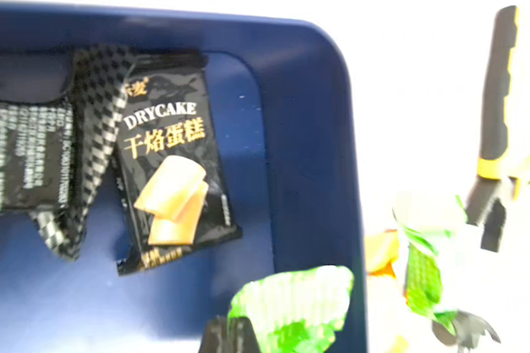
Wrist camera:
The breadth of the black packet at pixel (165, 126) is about 0.039 meters.
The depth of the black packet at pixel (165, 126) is 0.122 meters.
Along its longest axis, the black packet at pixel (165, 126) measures 0.070 meters.
